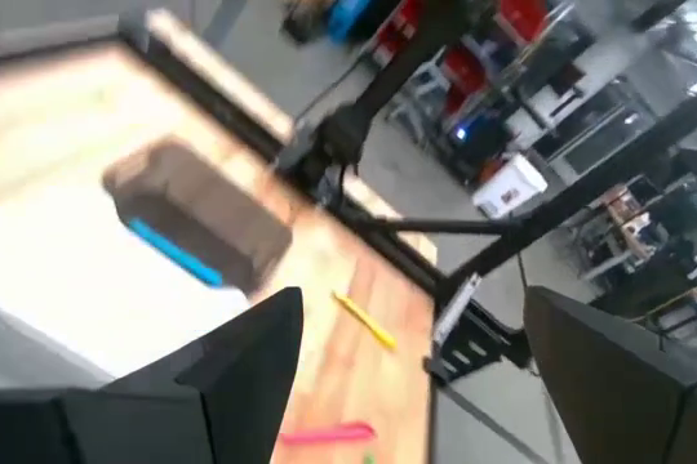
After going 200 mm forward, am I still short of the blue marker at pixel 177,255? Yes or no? Yes
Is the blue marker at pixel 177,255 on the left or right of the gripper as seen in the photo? Left, no doubt.
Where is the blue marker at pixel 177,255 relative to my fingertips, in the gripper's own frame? It's 243 mm left, 128 mm down and 340 mm forward.
